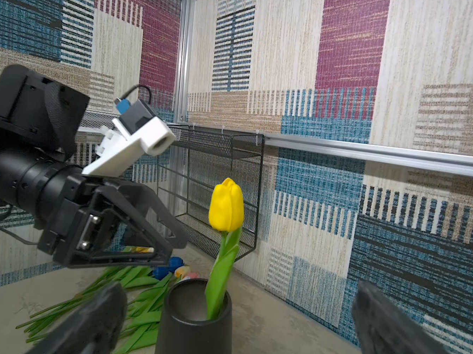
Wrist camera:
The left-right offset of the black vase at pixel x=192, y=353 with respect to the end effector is 41 mm to the left.
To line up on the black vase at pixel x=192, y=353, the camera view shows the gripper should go down.
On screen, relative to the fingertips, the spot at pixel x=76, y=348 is lower.
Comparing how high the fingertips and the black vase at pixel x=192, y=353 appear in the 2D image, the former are higher.
